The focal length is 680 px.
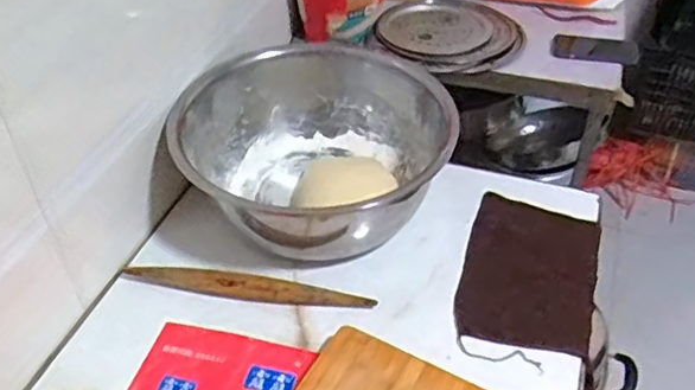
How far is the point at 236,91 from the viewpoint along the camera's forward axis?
1.091 metres

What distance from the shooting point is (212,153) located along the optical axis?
41.54 inches

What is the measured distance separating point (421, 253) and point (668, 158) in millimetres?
1495

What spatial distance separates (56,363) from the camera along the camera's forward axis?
841 mm

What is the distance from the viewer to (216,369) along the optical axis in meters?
0.807

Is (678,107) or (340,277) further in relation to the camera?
(678,107)

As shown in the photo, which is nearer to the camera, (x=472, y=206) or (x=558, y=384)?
(x=558, y=384)

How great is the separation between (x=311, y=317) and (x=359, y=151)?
1.217 ft

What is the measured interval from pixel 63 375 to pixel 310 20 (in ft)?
2.688

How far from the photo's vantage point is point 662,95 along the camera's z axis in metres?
1.927

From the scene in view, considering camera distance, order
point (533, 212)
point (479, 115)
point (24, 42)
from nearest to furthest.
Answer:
point (533, 212) < point (24, 42) < point (479, 115)

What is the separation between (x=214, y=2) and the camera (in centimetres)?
128.5

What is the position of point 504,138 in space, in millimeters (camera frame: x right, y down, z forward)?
(396, -143, 1727)

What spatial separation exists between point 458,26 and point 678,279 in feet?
3.842

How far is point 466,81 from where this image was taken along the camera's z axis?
127.3cm

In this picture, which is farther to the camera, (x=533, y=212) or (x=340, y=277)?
(x=533, y=212)

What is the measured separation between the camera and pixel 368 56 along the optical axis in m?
1.086

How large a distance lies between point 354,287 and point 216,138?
1.212 ft

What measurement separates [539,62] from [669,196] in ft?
3.477

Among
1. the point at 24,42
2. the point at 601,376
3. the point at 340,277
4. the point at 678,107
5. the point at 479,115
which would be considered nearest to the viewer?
the point at 340,277

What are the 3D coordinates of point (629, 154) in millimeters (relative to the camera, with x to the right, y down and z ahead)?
(874, -125, 2134)

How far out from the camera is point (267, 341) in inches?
33.10

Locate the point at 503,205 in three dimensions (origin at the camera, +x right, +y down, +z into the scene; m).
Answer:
(0.237, 0.016, 1.043)
